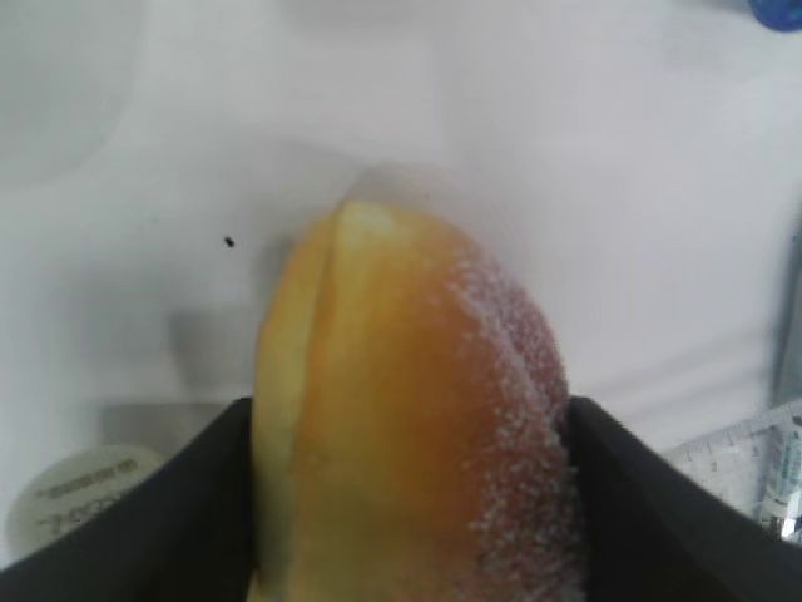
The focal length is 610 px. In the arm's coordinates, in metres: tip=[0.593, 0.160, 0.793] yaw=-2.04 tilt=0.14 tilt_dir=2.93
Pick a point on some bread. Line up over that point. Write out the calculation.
Bread: pixel (412, 427)
Going straight down, the gripper lands at: (408, 360)
Offset right in the image ≈ -0.001 m
Offset up in the image ≈ 0.029 m, ignoring height (the point only appears below the landing spot because of the viewpoint)
Image right, in the arm's axes = (cos(yaw), sin(yaw)) = (cos(-2.04), sin(-2.04)) = (-0.452, -0.892)
Image up, in the arm's axes = (-sin(yaw), cos(yaw)) = (0.892, -0.452)
Move = offset right · image right + offset up · image up = -0.001 · (-0.452, -0.892) + 0.029 · (0.892, -0.452) = (0.026, -0.012) m
Goal = tip + move = (0.593, 0.160) + (0.026, -0.012) = (0.619, 0.148) m
Distance to move = √(0.026² + (-0.012)²) = 0.029 m
Lined up before moving (within 0.02 m)? 0.029 ≥ 0.02, so no
